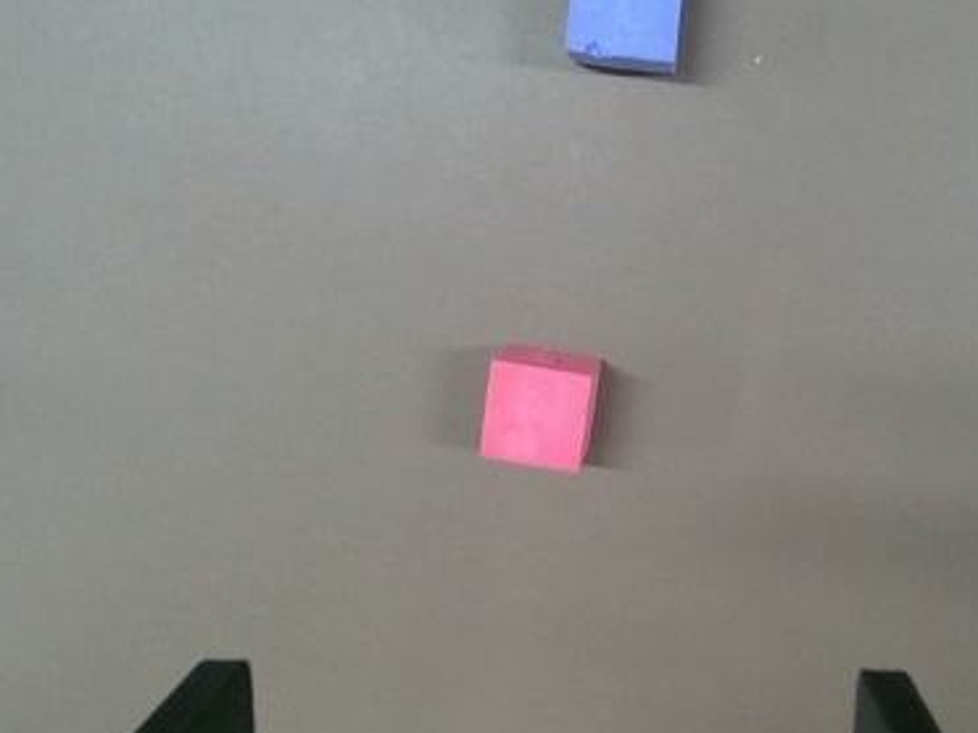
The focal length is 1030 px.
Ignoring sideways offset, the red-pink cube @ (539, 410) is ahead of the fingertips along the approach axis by 433 mm.
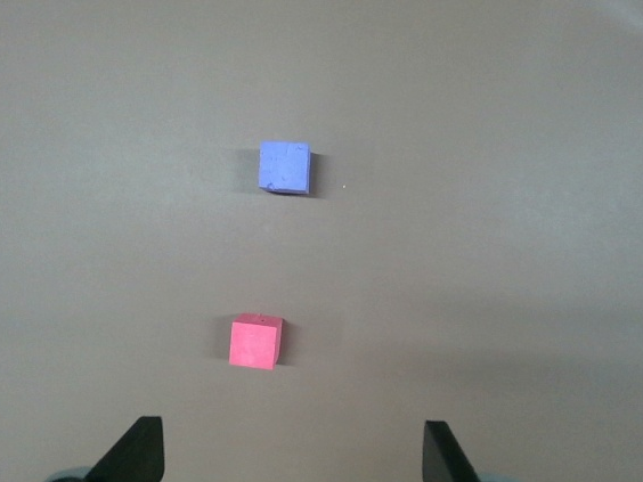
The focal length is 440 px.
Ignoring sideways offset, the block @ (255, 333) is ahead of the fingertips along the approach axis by 420 mm.
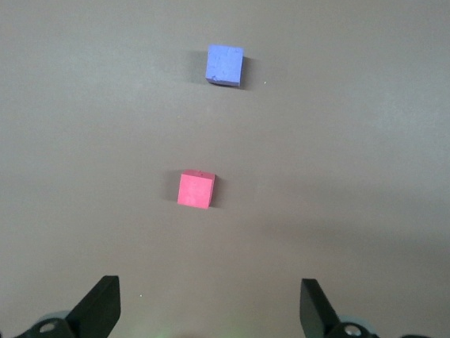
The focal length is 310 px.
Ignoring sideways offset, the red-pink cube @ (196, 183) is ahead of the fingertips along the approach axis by 420 mm.
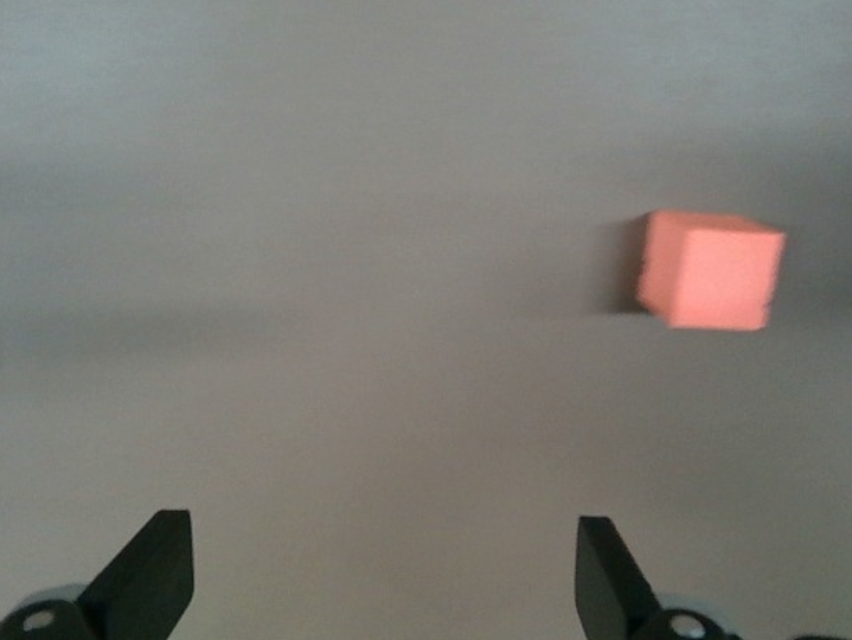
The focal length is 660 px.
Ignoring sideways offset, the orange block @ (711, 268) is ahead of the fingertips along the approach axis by 235 mm.
